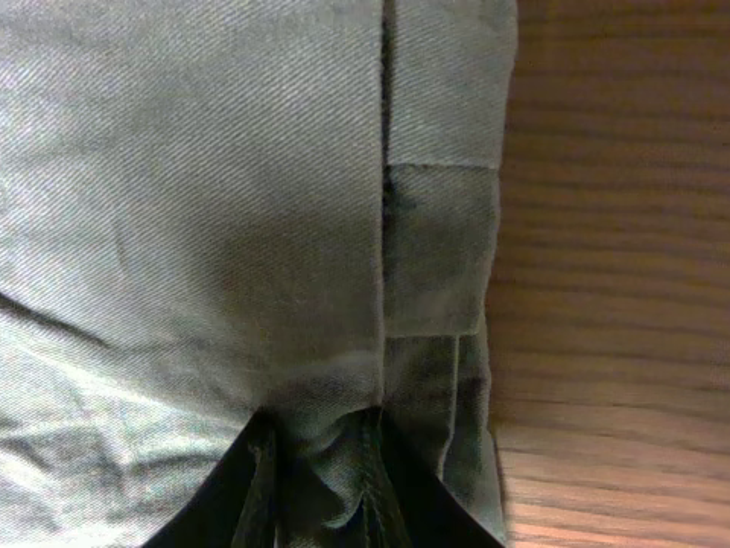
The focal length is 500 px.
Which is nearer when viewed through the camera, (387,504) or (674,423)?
(387,504)

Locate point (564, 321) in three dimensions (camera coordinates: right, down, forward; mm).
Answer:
(35, 8, 91)

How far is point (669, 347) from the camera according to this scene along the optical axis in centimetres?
9.1

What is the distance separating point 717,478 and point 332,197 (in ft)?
0.287

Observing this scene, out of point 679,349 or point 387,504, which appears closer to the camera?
point 387,504

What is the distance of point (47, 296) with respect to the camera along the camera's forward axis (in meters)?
0.091

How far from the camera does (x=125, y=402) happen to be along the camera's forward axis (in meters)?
0.098

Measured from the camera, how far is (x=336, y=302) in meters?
0.087

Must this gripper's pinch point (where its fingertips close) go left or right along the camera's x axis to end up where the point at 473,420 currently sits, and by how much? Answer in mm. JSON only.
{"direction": "right", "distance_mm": 30}

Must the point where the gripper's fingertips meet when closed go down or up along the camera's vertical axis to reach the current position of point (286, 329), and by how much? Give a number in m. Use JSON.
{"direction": "up", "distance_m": 0.024}

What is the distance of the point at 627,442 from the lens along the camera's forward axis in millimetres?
96

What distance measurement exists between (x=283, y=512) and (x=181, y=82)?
0.081 meters

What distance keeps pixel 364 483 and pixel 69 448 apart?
65 millimetres

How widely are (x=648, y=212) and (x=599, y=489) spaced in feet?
0.174

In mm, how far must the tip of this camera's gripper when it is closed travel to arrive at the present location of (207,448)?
23

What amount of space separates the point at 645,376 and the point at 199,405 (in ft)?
0.272

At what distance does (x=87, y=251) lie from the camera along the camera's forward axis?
8.7 centimetres

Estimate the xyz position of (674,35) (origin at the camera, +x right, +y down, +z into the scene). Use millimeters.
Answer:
(47, -36, 79)

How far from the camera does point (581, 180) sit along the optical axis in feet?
0.278

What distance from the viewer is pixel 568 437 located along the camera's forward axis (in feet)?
0.315

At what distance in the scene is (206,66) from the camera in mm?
75

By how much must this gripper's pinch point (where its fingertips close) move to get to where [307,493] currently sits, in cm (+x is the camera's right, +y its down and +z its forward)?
(-0.2, 0.8, 0.1)

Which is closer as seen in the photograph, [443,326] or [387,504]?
[387,504]

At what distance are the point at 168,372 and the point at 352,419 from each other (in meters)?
0.037

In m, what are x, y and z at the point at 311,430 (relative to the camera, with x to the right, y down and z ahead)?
(-0.010, 0.030, 0.093)
